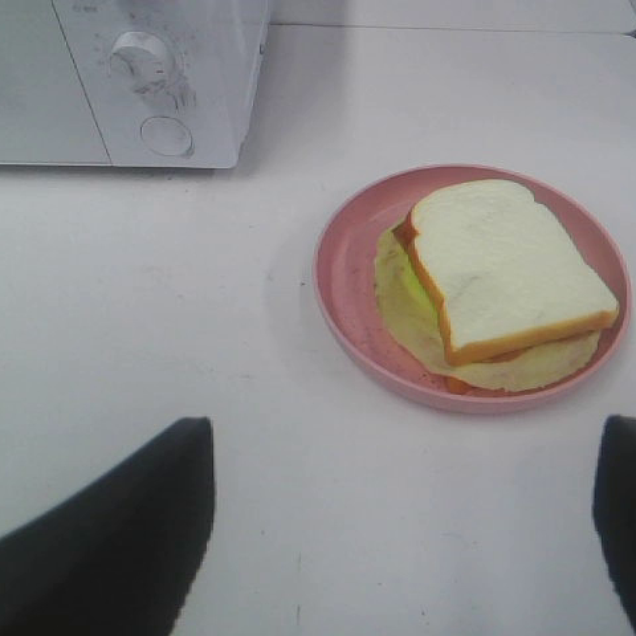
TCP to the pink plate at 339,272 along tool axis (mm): 337
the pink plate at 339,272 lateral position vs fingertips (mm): left by 41
